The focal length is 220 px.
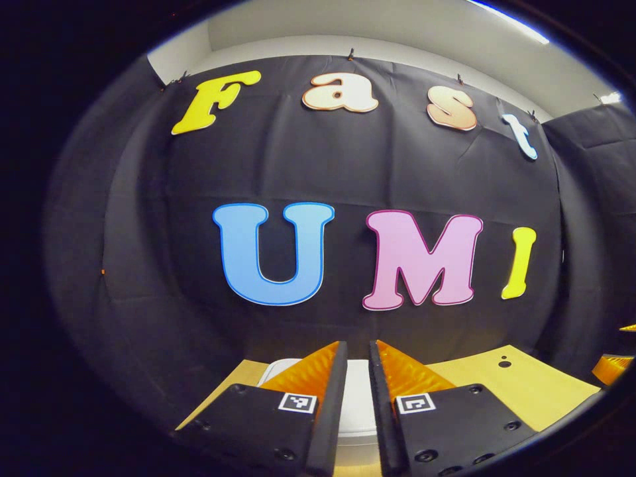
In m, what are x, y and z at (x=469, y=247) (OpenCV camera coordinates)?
(0.433, 0.026, 0.498)

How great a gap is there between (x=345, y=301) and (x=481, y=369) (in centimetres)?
62.0

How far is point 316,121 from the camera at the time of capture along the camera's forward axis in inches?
20.14

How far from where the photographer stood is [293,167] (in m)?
0.52

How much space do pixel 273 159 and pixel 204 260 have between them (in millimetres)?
372

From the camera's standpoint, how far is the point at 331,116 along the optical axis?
50.9cm

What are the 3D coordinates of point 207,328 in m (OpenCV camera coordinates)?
(-0.400, 0.335, 0.598)

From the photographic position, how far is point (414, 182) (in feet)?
1.66

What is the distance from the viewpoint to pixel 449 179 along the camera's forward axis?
497mm

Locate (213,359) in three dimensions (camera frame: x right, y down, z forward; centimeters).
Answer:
(-42.8, 49.9, 60.9)

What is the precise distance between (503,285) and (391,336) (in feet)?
1.45

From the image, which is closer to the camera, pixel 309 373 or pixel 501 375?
pixel 309 373

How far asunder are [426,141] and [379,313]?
1.934 ft

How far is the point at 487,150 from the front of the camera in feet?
1.54

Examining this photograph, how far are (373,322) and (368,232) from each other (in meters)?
0.30

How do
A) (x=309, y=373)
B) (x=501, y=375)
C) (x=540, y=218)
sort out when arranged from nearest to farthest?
(x=309, y=373) < (x=501, y=375) < (x=540, y=218)

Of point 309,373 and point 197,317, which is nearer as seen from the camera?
point 309,373

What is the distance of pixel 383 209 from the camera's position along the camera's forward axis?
0.52 meters

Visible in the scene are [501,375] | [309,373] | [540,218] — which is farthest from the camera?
[540,218]

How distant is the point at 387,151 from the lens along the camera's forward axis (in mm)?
505

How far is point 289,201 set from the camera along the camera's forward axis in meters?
0.53

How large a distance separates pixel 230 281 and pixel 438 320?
635 mm

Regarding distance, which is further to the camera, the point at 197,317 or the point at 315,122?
the point at 197,317
